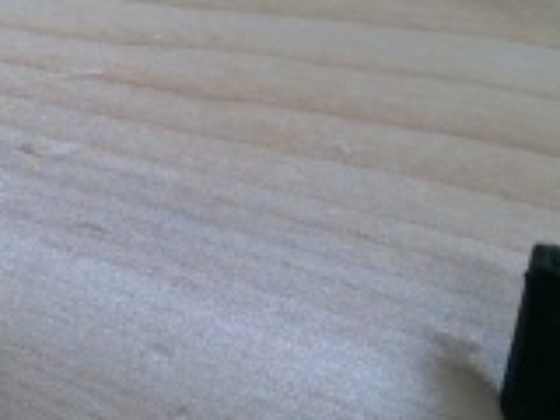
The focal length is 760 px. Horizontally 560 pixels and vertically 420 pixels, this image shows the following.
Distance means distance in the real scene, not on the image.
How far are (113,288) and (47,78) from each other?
3.9cm

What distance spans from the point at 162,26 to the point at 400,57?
4.0 centimetres

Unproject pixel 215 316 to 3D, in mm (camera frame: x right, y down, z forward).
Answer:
(-9, 15, 105)

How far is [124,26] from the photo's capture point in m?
0.13

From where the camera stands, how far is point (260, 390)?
0.331 ft

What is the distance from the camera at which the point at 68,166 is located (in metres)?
0.11

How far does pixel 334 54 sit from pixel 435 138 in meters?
0.02

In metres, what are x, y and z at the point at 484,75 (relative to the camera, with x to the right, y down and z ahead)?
(0.032, -0.022, 0.135)

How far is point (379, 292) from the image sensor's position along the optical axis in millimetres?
111

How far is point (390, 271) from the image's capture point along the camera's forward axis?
0.372ft

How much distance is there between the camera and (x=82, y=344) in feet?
0.33

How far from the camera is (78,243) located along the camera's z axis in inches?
4.19

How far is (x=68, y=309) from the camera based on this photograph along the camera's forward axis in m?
0.10

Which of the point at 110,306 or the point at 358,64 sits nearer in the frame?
the point at 110,306

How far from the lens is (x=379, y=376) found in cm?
10.5

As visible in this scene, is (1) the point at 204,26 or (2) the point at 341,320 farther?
(1) the point at 204,26

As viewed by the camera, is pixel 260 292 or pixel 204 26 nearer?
pixel 260 292

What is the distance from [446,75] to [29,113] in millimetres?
68

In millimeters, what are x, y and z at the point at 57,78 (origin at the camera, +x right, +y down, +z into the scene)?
(-36, -21, 120)

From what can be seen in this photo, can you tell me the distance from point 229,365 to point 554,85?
7.3 cm

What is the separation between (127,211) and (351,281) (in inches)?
1.32
